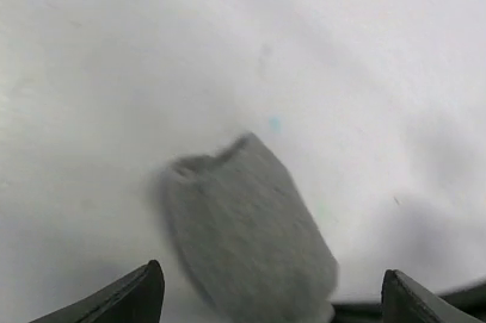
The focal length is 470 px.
How far apart are the fingertips and the soft grey knit sock at (x=248, y=242)?
approx. 0.04 m
